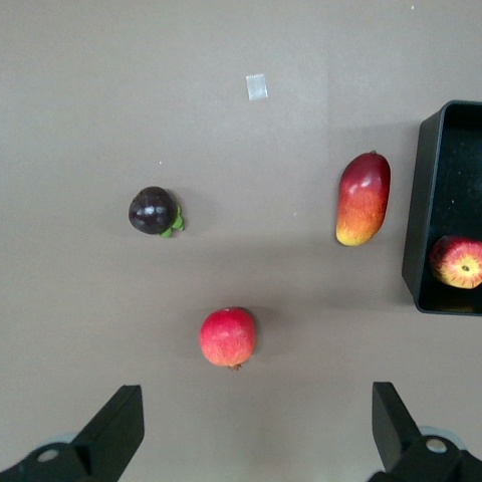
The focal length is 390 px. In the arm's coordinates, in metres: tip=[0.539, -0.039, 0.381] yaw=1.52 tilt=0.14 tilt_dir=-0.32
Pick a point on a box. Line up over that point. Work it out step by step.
Box: at (424, 222)
Going straight down, the gripper lands at: (286, 229)
Offset right in the picture ≈ 0.158 m
Offset up in the picture ≈ 0.023 m
Picture right, in the arm's axes = (cos(yaw), sin(yaw)) = (cos(1.52), sin(1.52)) = (0.051, 0.999)
Picture up, in the arm's axes = (-sin(yaw), cos(yaw)) = (-0.999, 0.051)
Move = offset right × picture right + offset up × picture up = 0.158 × (0.051, 0.999) + 0.023 × (-0.999, 0.051) = (-0.015, 0.159) m
New position = tip + move = (0.539, -0.039) + (-0.015, 0.159) = (0.524, 0.120) m
Distance to move = √((-0.015)² + 0.159²) = 0.160 m
Lined up before the move (within 0.02 m)? 0.160 ≥ 0.02, so no
